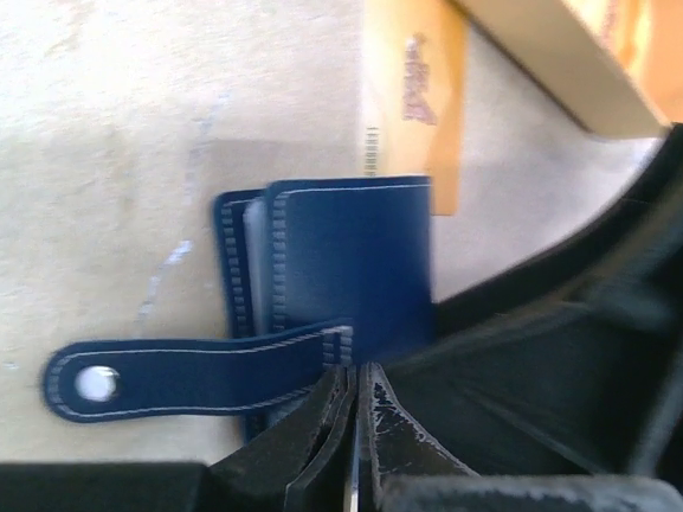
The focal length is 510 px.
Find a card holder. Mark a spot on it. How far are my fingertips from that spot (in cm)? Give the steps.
Where the fingertips would meet: pixel (357, 375), depth ≈ 14.8 cm
Card holder: pixel (322, 240), depth ≈ 14.8 cm
Forward = object depth - fingertip depth = 14.8 - 14.8 = 0.0 cm
Right of the fingertips ≈ -1.0 cm
Down from the fingertips ≈ -3.9 cm
Total distance = √(forward² + right² + down²) = √(0.0² + (-1.0)² + (-3.9)²) = 4.0 cm
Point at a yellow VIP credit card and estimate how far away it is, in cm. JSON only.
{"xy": [412, 29], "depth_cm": 19.0}
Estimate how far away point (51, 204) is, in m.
0.12
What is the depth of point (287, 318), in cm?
14.6
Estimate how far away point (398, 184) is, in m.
0.16
